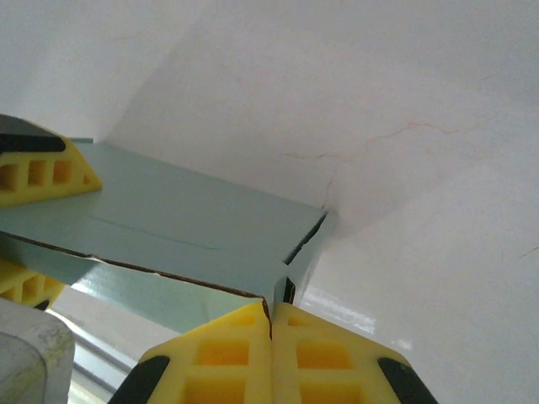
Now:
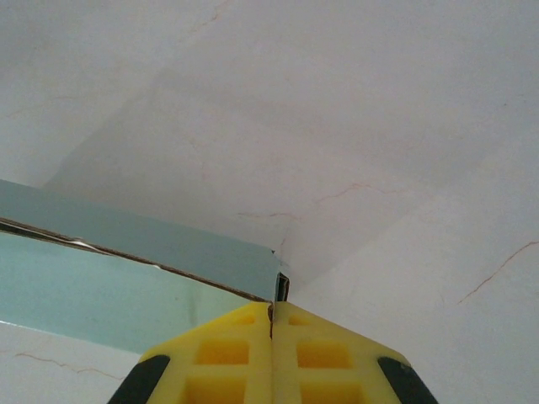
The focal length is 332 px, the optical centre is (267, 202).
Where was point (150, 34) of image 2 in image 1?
out of view
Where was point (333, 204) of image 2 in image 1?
[385, 145]
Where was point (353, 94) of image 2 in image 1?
[419, 14]
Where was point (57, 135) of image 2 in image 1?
[116, 78]
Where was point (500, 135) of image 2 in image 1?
out of view
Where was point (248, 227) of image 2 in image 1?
[294, 168]
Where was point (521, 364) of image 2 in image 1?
out of view
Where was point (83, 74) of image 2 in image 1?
[133, 12]
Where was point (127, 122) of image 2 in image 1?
[176, 61]
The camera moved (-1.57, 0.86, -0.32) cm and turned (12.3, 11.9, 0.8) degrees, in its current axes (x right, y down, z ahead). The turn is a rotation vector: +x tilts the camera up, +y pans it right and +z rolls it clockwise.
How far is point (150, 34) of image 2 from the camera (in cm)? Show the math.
Same point in image 1: out of view, so can't triangulate
Depth ~ 25.1 cm
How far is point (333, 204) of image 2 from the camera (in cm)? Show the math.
Same point in image 1: (385, 145)
Lens distortion: small
Without the rotation = (385, 145) rotated by (-12.3, -11.9, -0.8) degrees = (310, 217)
Disparity in x = 310 - 333 = -23 px
Pixels from centre = 310 - 267 = 43 px
Depth = (focal length * move right - pixels from centre * move ahead) / disparity = (332 * (-1.57) - 43 * (-0.32)) / (-23) = (-521.24 - (-13.76)) / (-23) = -507.48 / (-23) = 22.1 cm
